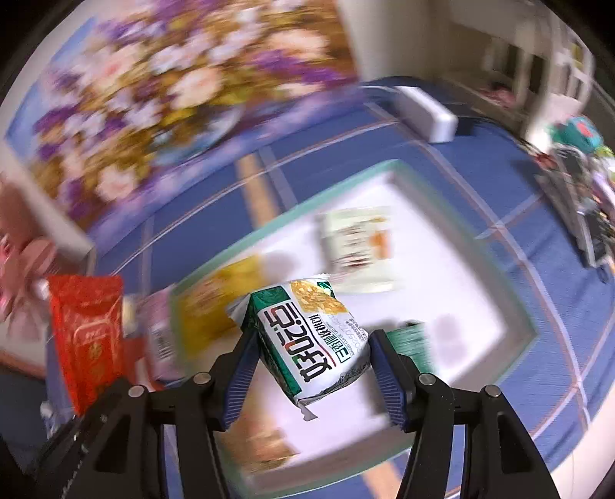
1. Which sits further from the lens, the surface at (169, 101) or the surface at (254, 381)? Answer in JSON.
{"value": "surface at (169, 101)"}
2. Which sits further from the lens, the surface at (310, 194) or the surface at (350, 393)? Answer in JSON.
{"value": "surface at (310, 194)"}
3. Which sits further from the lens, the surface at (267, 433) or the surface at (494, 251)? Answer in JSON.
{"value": "surface at (494, 251)"}
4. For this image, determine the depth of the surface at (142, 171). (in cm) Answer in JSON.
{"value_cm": 28.2}
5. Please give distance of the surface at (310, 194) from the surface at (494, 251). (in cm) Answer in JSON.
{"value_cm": 21.6}
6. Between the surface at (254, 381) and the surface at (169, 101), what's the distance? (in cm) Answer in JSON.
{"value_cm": 37.1}
